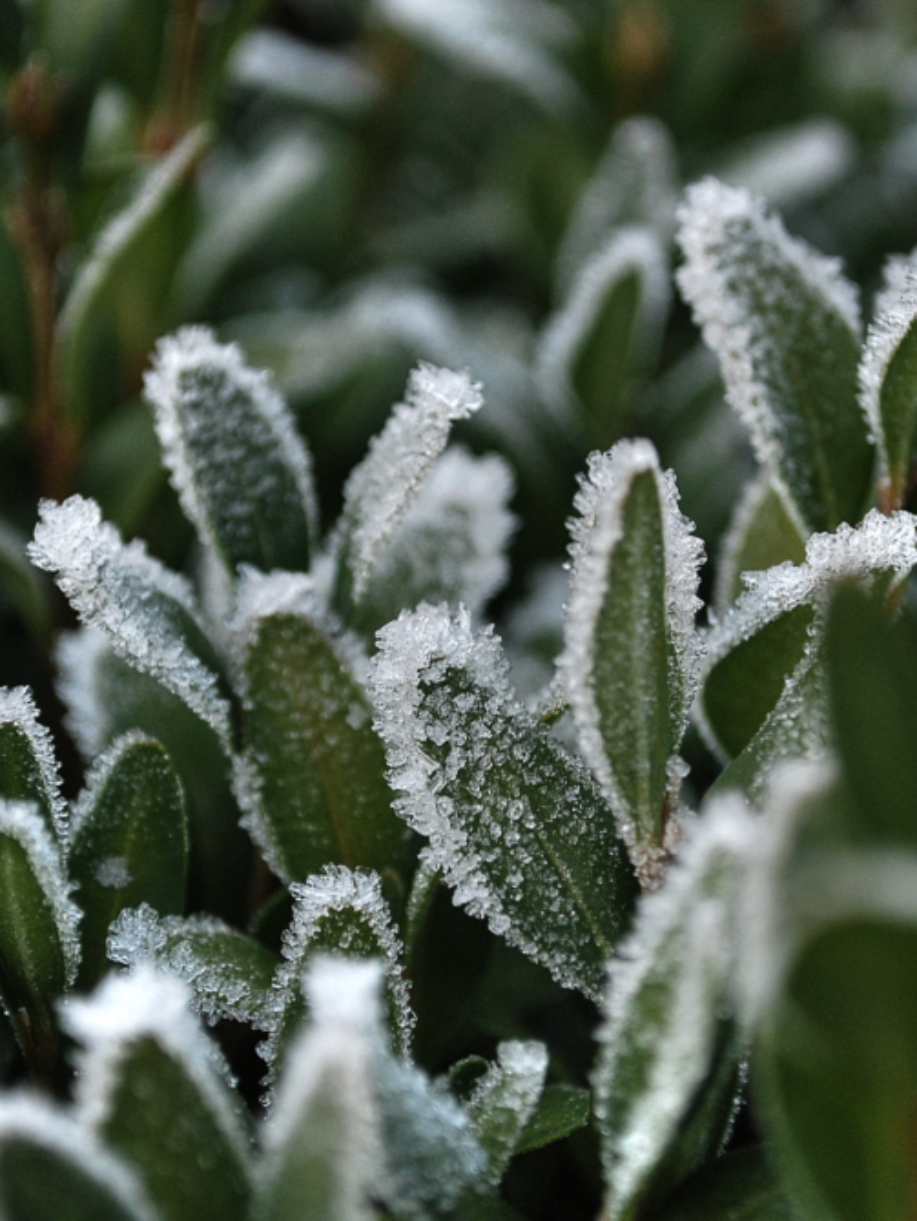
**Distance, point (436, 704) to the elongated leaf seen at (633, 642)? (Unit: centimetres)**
Approximately 1.0 cm.

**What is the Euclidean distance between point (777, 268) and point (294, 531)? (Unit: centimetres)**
~3.0 cm

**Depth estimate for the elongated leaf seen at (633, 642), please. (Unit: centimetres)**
The elongated leaf seen at (633, 642) sits about 8.9 cm away.

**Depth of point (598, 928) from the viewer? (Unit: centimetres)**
Point (598, 928) sits about 9.5 cm away.

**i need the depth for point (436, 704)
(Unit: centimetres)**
I'd estimate 9.2 cm.

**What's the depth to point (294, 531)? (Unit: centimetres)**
I'd estimate 11.0 cm.

